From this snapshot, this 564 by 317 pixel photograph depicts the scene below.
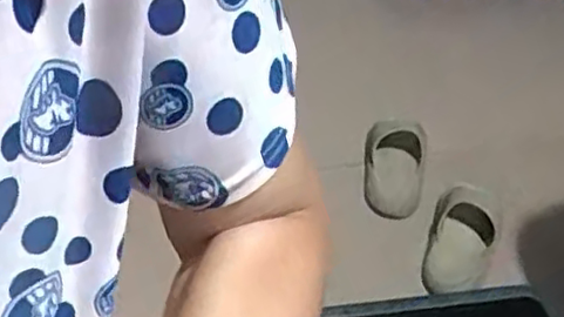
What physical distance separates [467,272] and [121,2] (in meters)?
1.104

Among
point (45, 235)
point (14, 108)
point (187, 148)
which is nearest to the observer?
point (14, 108)

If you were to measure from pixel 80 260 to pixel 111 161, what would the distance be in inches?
1.70

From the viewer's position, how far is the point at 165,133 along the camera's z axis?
290 millimetres

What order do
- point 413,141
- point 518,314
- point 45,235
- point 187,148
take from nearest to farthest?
point 45,235, point 187,148, point 518,314, point 413,141

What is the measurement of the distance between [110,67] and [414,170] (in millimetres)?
1252

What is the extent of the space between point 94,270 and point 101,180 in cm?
3.9

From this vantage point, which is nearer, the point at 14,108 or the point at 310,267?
the point at 14,108

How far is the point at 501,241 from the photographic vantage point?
1.302 m

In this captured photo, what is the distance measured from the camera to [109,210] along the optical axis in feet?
0.926

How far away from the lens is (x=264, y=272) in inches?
12.44

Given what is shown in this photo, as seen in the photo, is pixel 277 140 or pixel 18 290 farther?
pixel 277 140

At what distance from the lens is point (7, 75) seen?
8.74 inches

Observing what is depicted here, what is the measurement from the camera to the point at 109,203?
280mm

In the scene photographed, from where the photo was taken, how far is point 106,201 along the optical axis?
11.01 inches

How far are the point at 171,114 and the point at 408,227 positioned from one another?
112.7 centimetres

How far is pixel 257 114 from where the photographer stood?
0.305 meters

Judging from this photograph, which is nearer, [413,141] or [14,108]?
[14,108]

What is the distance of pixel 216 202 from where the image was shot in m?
0.315

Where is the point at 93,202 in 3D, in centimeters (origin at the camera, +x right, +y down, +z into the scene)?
(-7.0, 1.6, 27.9)

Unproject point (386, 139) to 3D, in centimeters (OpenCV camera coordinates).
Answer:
(21.2, -3.9, 153.5)

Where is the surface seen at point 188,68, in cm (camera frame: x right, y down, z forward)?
(-3.4, -3.3, 27.7)

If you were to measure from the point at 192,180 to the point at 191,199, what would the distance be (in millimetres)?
12
